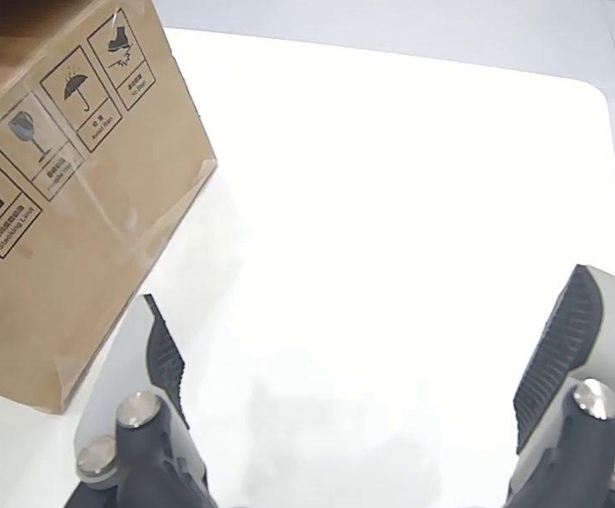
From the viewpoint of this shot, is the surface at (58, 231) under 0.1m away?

No

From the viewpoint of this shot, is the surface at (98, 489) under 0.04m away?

No

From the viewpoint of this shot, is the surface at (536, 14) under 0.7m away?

No

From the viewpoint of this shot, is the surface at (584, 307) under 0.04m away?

No

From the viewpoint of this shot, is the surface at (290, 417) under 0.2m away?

No

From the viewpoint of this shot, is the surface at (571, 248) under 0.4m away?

Yes

